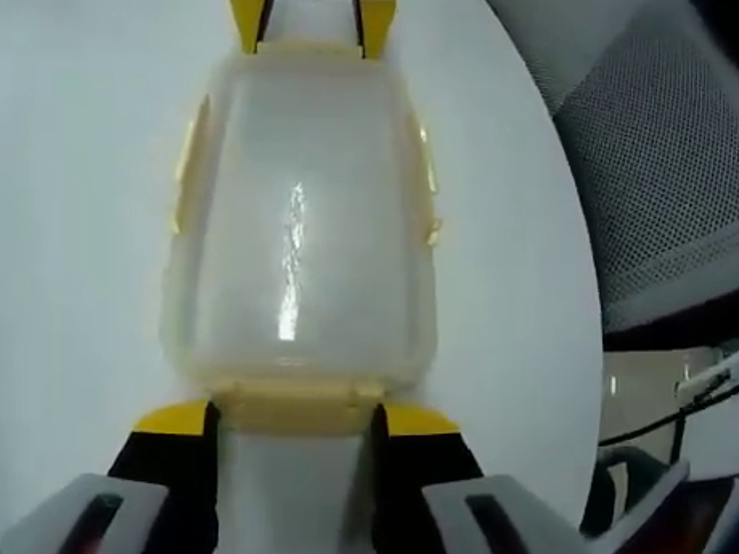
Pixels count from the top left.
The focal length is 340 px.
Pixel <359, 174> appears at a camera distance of 15.7 cm.
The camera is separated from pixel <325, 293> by 13.1 cm.
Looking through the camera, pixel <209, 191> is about 14.1 cm away.
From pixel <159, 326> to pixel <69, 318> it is 5.1 cm.
